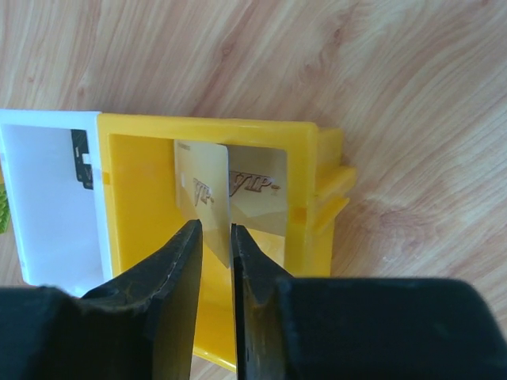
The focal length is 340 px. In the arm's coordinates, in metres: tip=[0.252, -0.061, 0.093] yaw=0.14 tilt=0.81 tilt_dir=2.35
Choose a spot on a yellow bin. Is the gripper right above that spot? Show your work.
Yellow bin: pixel (135, 128)
Going straight down, the gripper lands at: (265, 202)
Gap right in the picture ≈ -0.050 m
Gap up in the picture ≈ 0.042 m
Picture right, in the arm's axes = (cos(yaw), sin(yaw)) = (cos(0.14), sin(0.14)) = (0.990, 0.140)
Picture up, in the arm's axes = (-sin(yaw), cos(yaw)) = (-0.140, 0.990)
Move = gap right * picture right + gap up * picture up = -0.050 * (0.990, 0.140) + 0.042 * (-0.140, 0.990) = (-0.055, 0.035) m
Goal = tip + move = (0.252, -0.061) + (-0.055, 0.035) = (0.197, -0.026) m
Length of the move = sqrt((-0.055)^2 + 0.035^2) = 0.065 m
Lined up (within 0.02 m)? 0.065 >= 0.02, so no
